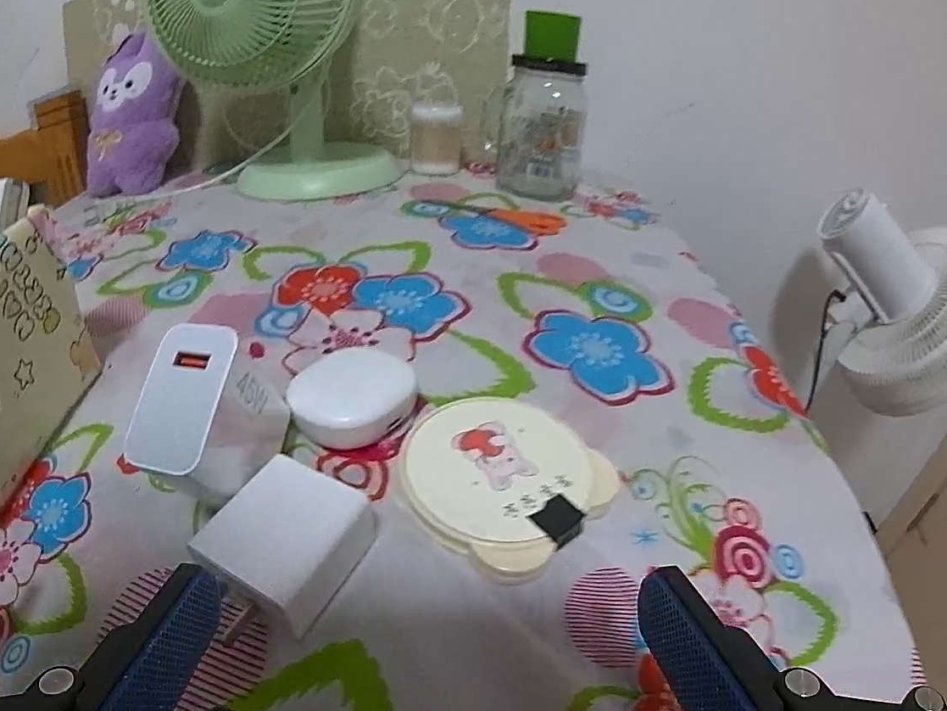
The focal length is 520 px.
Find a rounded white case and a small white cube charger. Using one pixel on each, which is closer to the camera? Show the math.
Rounded white case: at (352, 394), depth ≈ 20.3 cm
Small white cube charger: at (288, 539), depth ≈ 14.4 cm
Comparison: 14.4 < 20.3
Closer to the camera: small white cube charger
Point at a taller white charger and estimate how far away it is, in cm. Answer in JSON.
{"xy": [182, 407], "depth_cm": 13.7}
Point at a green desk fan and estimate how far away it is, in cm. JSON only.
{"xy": [263, 13], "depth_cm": 29.7}
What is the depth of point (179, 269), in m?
0.330
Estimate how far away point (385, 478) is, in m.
0.195
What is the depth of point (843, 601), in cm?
14.9
